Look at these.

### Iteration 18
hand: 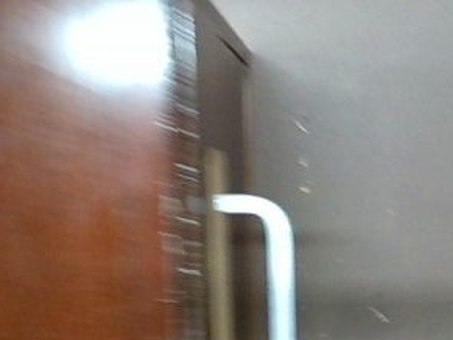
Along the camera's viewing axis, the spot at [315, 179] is 0.418 m out.
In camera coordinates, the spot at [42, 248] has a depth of 0.228 m.
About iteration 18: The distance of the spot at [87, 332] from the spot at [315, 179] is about 0.229 m.

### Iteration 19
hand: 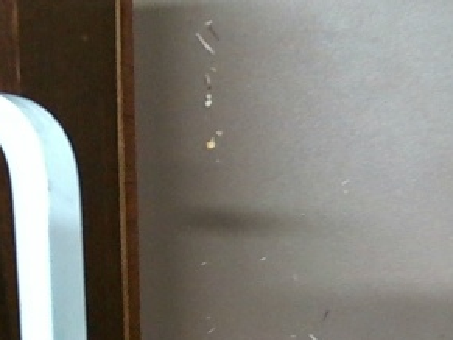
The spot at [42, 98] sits 0.213 m from the camera.

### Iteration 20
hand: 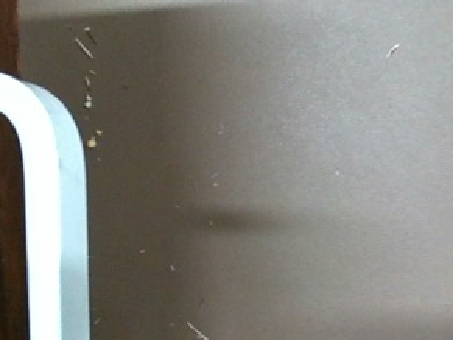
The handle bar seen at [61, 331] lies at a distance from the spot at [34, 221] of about 0.022 m.

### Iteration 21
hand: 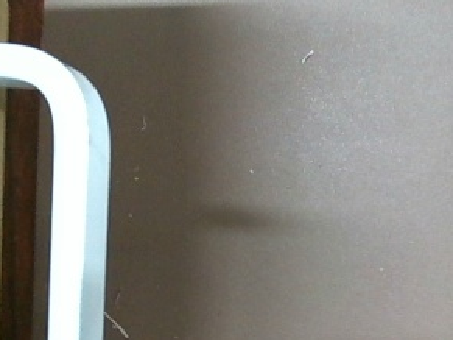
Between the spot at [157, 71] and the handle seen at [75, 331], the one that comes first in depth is the handle seen at [75, 331].
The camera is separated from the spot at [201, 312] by 0.273 m.
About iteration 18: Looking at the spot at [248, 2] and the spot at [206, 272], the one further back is the spot at [248, 2].

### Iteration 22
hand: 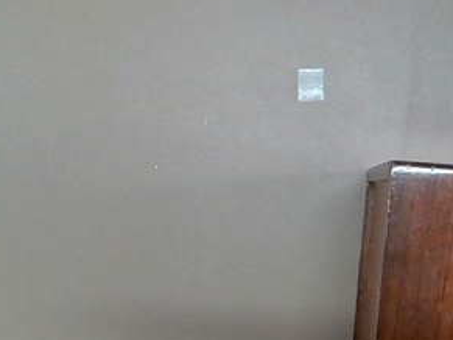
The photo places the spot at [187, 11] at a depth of 0.590 m.
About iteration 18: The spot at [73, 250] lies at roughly 0.226 m from the camera.
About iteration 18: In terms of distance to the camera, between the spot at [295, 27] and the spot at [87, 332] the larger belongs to the spot at [295, 27].

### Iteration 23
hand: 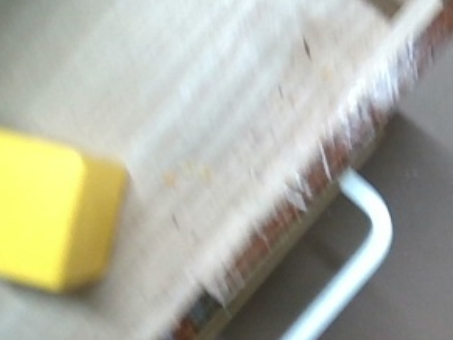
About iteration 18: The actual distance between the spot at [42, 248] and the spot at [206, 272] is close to 0.065 m.
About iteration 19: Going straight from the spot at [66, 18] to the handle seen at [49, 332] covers 0.144 m.
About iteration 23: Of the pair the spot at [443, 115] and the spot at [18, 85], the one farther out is the spot at [443, 115].
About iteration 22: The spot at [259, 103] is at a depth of 0.579 m.
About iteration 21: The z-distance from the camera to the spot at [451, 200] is 0.245 m.
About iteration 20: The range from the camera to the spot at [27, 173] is 0.124 m.
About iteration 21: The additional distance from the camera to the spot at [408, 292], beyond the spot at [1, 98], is 0.090 m.
